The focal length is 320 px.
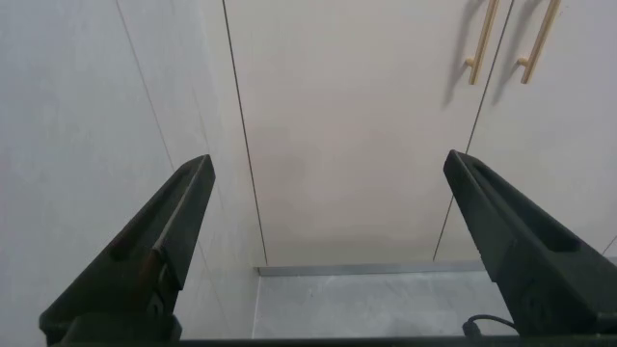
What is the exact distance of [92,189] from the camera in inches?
7.23

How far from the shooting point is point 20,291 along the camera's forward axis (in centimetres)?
14.1

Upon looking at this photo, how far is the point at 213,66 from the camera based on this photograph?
459 mm

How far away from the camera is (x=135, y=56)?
22.7 centimetres

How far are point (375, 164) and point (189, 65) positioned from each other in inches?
14.22

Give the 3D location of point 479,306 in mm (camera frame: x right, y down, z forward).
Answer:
(434, 322, 783)

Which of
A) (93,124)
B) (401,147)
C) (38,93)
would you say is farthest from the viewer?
(401,147)

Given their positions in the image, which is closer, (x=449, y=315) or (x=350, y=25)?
(x=350, y=25)

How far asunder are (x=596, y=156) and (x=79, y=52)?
807 millimetres

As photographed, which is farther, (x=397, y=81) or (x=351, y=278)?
(x=351, y=278)

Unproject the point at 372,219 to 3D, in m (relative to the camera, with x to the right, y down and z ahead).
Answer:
(0.139, 0.088, 0.669)

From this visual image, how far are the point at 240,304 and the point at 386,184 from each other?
0.364m

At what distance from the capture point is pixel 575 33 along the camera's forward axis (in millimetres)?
455

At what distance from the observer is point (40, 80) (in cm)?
14.6

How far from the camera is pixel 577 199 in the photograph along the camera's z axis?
26.15 inches

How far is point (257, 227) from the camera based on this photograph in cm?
66.6

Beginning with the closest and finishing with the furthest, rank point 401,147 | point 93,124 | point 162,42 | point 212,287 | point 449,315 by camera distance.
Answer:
1. point 93,124
2. point 162,42
3. point 212,287
4. point 401,147
5. point 449,315

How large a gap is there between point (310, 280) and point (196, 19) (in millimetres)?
673

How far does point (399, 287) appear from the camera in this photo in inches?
32.43

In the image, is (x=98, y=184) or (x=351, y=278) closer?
(x=98, y=184)

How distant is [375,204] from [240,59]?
378mm

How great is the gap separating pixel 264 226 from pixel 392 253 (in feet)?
1.023

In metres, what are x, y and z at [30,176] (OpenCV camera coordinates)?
(-0.126, -0.001, 0.142)
